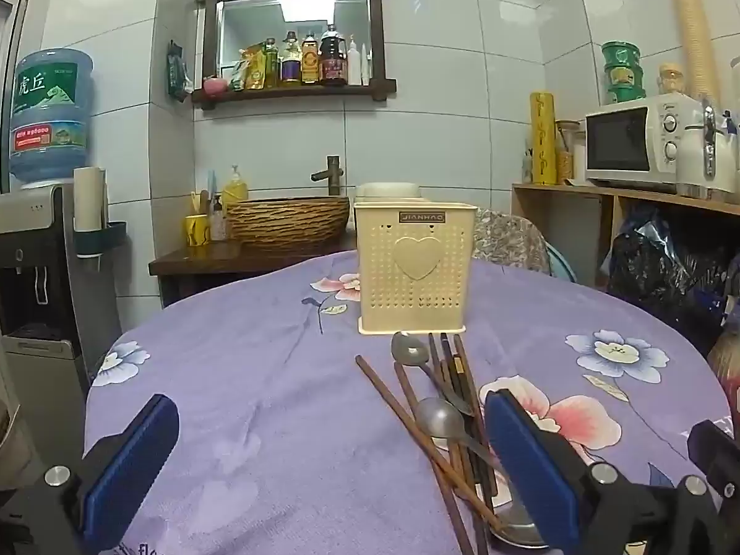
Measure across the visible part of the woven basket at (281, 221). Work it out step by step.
True span ≈ 12.6 cm
Edges: (287, 199), (290, 244)
Span in the image = √((290 − 287)² + (244 − 199)²) = 45 px
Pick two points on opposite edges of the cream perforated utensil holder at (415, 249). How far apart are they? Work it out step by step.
True span ≈ 13.0 cm
Edges: (359, 267), (468, 265)
Span in the image = √((468 − 359)² + (267 − 265)²) = 109 px
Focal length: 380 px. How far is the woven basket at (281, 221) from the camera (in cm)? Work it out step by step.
Depth = focal length × true span ÷ span in the image = 380 × 12.6 ÷ 45 = 106.4 cm
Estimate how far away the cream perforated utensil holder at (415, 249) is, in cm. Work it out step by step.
Depth = focal length × true span ÷ span in the image = 380 × 13.0 ÷ 109 = 45.3 cm
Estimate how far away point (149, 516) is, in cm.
17.4
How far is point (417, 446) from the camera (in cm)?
25.2
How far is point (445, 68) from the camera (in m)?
1.298
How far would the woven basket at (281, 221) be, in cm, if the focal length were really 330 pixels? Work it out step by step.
Depth = focal length × true span ÷ span in the image = 330 × 12.6 ÷ 45 = 92.4 cm
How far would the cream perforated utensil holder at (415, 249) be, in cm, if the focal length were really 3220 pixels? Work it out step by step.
Depth = focal length × true span ÷ span in the image = 3220 × 13.0 ÷ 109 = 384.0 cm
